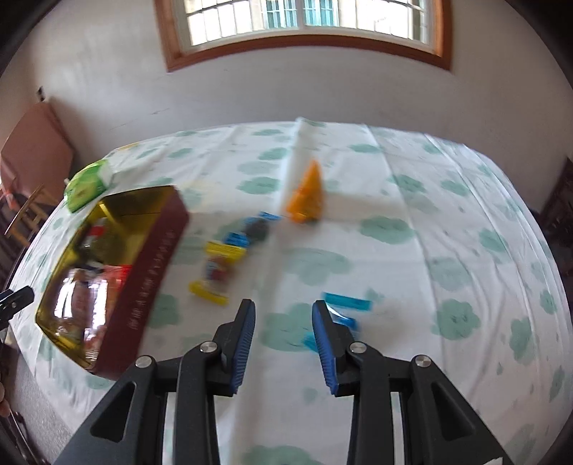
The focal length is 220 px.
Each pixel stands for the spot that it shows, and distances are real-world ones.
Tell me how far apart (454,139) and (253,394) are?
143.9 cm

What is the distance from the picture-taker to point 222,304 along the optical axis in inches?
7.76

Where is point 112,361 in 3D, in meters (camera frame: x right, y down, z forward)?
(-0.147, 0.099, 0.128)

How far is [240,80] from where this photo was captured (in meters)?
0.895

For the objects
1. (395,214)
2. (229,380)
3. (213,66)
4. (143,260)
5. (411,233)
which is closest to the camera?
(229,380)

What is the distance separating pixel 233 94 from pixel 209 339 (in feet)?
4.007

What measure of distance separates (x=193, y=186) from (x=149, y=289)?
196 mm

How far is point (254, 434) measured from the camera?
12.2 centimetres

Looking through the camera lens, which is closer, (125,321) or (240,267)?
(125,321)

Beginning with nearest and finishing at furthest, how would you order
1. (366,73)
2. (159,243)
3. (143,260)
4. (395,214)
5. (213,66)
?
(143,260) < (159,243) < (395,214) < (366,73) < (213,66)

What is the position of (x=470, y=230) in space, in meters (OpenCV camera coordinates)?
(0.264, -0.024, 0.225)

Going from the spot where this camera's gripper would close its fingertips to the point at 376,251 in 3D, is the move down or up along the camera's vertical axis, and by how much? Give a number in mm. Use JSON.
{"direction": "up", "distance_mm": 32}

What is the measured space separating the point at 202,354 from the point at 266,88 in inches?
47.69

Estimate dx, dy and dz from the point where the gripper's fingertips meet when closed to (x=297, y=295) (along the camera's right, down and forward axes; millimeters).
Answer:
(13, 8, 69)

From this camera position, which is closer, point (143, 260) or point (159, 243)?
point (143, 260)

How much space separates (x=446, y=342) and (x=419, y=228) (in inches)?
5.63

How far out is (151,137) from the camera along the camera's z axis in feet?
3.961

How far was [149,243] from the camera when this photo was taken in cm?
19.5

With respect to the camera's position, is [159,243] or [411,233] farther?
[411,233]

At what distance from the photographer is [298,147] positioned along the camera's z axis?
0.364m

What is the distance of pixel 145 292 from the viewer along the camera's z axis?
188 millimetres

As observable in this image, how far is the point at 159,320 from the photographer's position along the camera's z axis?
0.620 ft

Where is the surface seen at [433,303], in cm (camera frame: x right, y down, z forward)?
(14.9, 5.6, 17.4)

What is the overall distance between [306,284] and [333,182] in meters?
0.170

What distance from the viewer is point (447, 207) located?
25.6cm

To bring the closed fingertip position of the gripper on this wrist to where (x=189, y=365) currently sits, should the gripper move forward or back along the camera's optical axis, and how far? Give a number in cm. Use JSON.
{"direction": "back", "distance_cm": 6.6}

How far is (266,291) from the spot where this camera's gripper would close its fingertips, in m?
0.076
